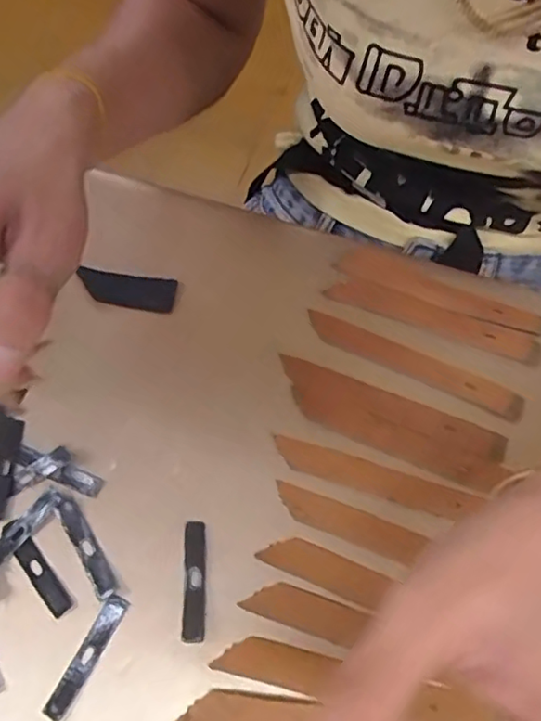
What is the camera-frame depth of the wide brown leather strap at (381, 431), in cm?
31.8
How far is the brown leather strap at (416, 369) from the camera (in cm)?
33.8
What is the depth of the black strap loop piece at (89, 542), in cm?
28.9
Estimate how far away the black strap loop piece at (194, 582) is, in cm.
28.4
